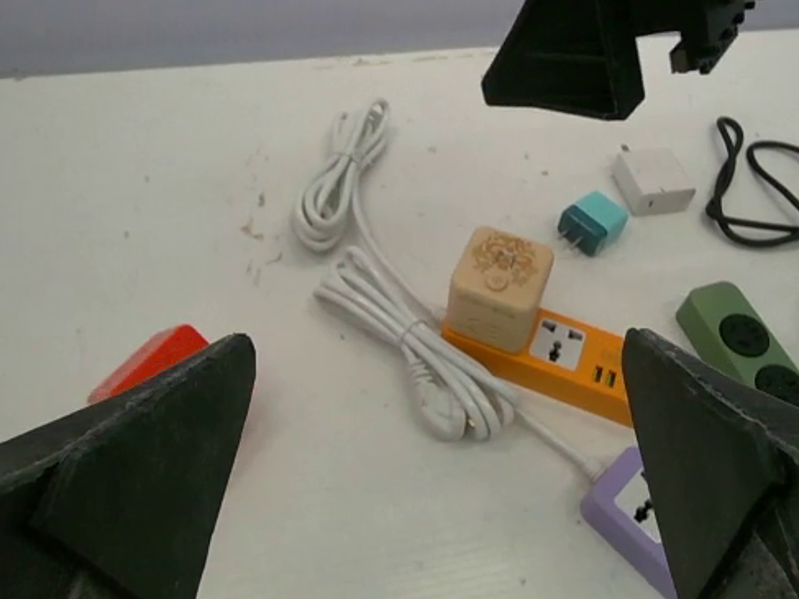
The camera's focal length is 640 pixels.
Would turning the camera to the right make the socket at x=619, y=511 drift toward the edge of the frame?
no
If the screen darkens row by row starting at the bottom, which of the teal USB plug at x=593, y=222 or the socket goes dark first?
the socket
To move the orange USB strip to the centre of the picture, should it be slid right or left?
left
If the gripper must move away from the socket, should it shift left or right in this view?
left
From the camera's view, which way, right or left, would the gripper need to slide to meet the orange USB strip?
right
